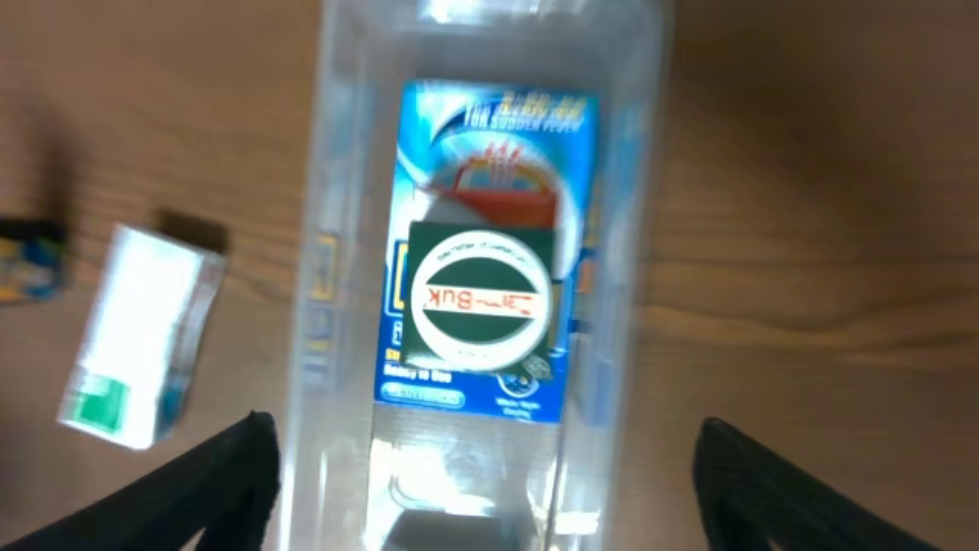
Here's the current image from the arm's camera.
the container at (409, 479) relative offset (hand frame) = left by 1.9 inches, down by 6.7 inches and forward by 6.0 inches
